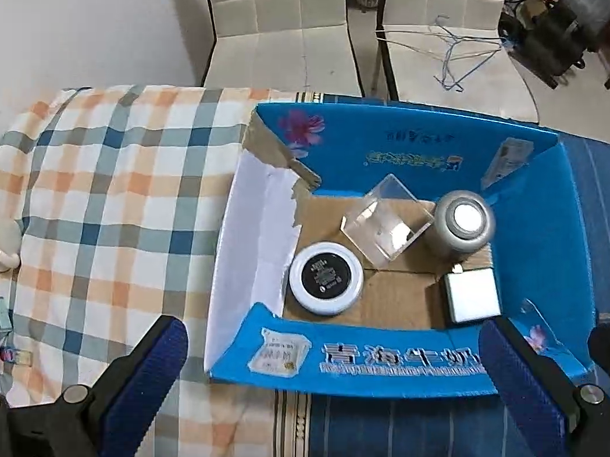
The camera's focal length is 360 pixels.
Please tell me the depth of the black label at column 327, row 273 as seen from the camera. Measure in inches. The black label at column 327, row 273 sits about 13.8 inches away.
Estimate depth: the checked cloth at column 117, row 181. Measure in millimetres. It's 416 millimetres away.
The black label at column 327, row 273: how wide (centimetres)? 4.9 centimetres, roughly.
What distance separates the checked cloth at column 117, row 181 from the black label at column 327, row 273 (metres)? ~0.308 metres
